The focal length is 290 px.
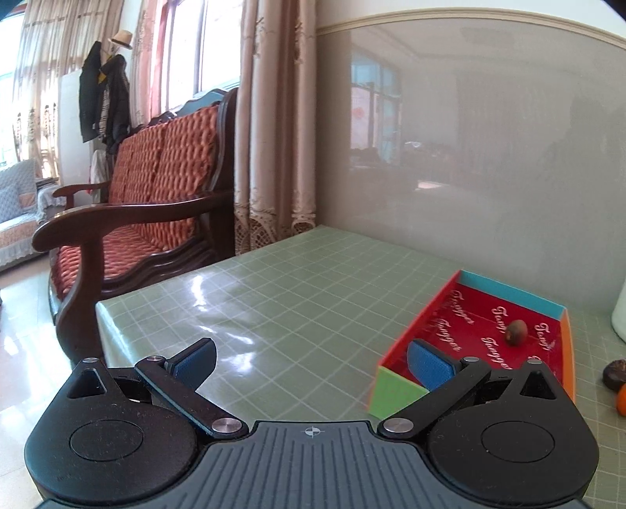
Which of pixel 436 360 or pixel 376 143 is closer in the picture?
pixel 436 360

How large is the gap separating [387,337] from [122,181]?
171.8cm

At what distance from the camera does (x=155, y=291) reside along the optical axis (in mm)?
379

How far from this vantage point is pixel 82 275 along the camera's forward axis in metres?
0.515

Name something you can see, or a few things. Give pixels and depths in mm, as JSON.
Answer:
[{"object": "nut", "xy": [515, 332], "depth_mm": 281}]

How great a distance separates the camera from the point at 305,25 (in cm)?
50.6

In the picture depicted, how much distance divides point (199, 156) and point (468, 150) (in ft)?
2.370

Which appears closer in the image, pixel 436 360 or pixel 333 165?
pixel 436 360

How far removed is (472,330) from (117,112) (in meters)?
2.199

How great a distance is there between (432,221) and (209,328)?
0.472 m

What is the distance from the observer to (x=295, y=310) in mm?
361

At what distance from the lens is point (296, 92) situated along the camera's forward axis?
59.2 cm

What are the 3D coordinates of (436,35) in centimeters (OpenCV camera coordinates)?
(25.1, -48.1, 41.1)

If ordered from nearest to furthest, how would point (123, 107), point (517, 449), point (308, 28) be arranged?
point (517, 449) → point (308, 28) → point (123, 107)

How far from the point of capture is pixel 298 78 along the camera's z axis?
57.2 cm

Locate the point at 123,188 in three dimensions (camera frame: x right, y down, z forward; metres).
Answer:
(-1.080, -0.475, 1.365)

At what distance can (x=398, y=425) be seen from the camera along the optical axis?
61 mm

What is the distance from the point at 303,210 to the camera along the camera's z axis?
70.3 centimetres
